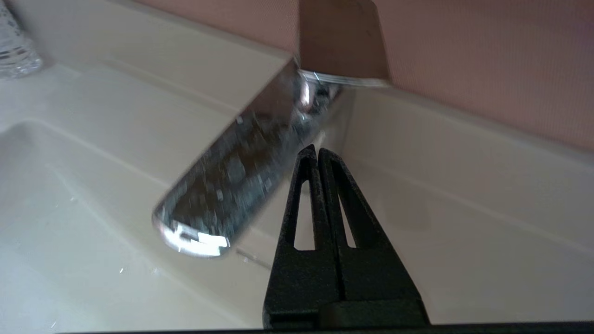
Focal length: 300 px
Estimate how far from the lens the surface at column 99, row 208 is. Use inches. 13.2in
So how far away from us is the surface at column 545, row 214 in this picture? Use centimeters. 22.9cm
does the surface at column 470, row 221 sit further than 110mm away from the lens Yes
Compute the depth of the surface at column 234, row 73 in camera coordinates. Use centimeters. 28.6cm
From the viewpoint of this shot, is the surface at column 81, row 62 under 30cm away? No
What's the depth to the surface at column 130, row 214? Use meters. 0.313m
